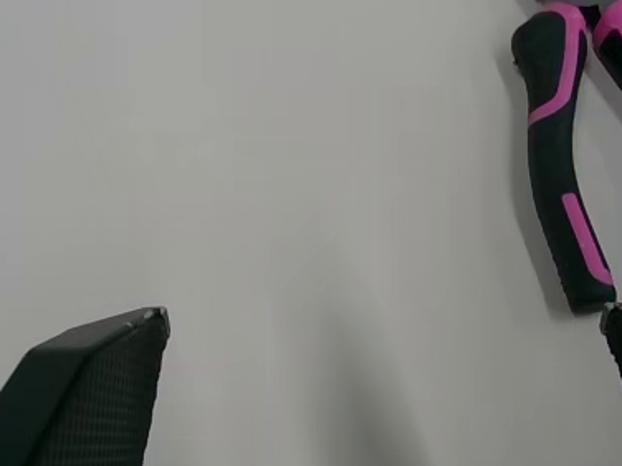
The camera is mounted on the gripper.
[request] Is the surface at (394, 291) less than 3 inches out from the lens? Format: JSON
[reply] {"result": false}
[request] Could you estimate how far the surface at (579, 45) is from the camera in inches? Format: JSON
[reply] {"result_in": 8.1}
[request] Length of the straight line joining the surface at (325, 293) and the surface at (373, 404) in inches? Format: JSON
[reply] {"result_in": 1.4}
[request] Tell me which of the surface at (566, 95) and the surface at (373, 404) sits nearer to the lens. Format: JSON
[reply] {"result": "surface at (373, 404)"}
[request] how far away is the surface at (473, 309) from the surface at (579, 45)
In inches, please. Format: JSON
[reply] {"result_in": 3.7}
[request] Is the surface at (473, 309) less than 5 inches away from where the picture was taken? Format: JSON
[reply] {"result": false}
[request] Camera-to-surface at (325, 293) range in inches? Format: JSON
[reply] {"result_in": 7.4}
[request] Kindly provide the distance between the surface at (239, 266) and the surface at (566, 95). In inches, please. Format: JSON
[reply] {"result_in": 4.4}
